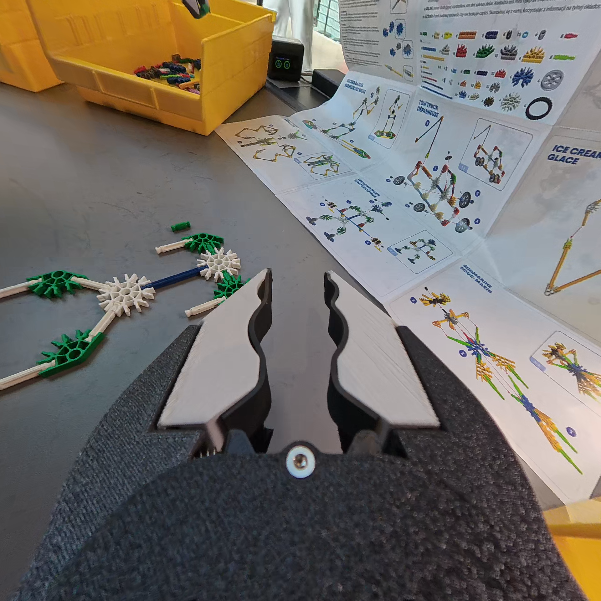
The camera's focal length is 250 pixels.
Is the spot at pixel 408,581 nearer the camera than the spot at pixel 331,151 is? Return JSON.
Answer: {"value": true}
Given the spot at pixel 262,128 and the spot at pixel 48,416, return the one closer to the camera. Return JSON.
Answer: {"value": "spot at pixel 48,416"}
Please tell me the depth of the spot at pixel 268,187 as seen from the camera. (Unit: cm) Return JSON.
Answer: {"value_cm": 31.6}
In this picture, how far from the camera is the spot at pixel 293,307, in cm? Return JSON.
Answer: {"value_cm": 22.1}
The spot at pixel 485,388 — depth, in cm? Return JSON.
Answer: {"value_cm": 20.5}
Quick check: how far is the spot at pixel 408,581 from the spot at pixel 268,187, in cm? Return JSON.
Answer: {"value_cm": 33.8}
How far apart, point to point, are the spot at pixel 293,307 and the spot at pixel 48,416, in cm? Return JSON.
Answer: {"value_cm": 17.2}
Compute the norm of the vector from the spot at pixel 485,388 to the spot at pixel 262,128. (Unit: cm) Return JSON.
Answer: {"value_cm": 45.1}
